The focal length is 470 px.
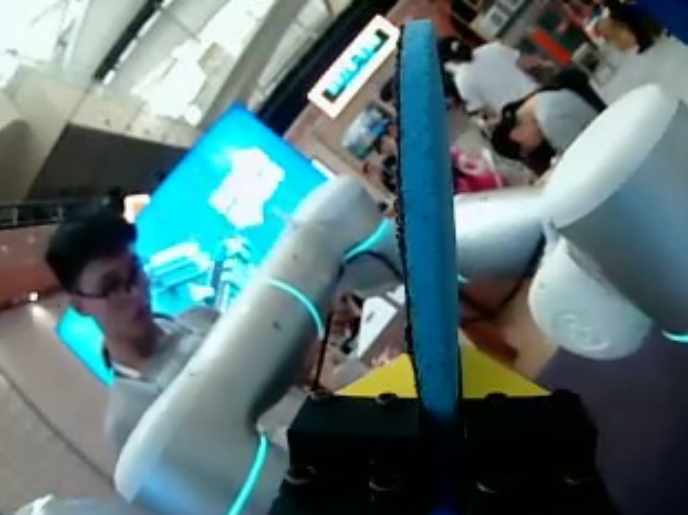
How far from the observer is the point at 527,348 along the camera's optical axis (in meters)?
2.460

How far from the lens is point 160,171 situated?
20.991 ft

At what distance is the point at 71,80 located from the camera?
4.437 metres

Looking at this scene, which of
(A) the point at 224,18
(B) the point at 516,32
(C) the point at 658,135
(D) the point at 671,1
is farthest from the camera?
(A) the point at 224,18

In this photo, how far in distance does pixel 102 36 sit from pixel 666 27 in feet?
18.533

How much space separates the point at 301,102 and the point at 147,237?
19.346 feet

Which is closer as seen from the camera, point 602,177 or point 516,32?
point 602,177

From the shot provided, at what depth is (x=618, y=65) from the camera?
3959mm

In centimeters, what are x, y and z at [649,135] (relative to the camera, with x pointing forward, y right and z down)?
(16.4, 13.0, -4.9)

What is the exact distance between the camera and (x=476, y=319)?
9.168ft

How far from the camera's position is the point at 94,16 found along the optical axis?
408.3cm

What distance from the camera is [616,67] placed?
3943 mm

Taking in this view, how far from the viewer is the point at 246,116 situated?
150.7cm

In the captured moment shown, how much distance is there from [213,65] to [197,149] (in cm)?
516.1

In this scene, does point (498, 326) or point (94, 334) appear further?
point (498, 326)

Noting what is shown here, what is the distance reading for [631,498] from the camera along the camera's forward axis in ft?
1.604

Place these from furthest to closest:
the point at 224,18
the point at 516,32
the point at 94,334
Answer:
the point at 224,18
the point at 516,32
the point at 94,334

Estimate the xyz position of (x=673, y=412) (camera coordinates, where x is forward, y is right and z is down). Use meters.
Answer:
(0.512, 0.440, 0.243)

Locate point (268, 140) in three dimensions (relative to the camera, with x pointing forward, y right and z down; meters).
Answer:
(1.519, -0.260, -0.381)

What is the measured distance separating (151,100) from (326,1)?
294.4 cm

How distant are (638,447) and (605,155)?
1.865 ft

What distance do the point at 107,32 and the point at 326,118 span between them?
3597mm

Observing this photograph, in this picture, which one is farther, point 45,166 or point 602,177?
point 45,166
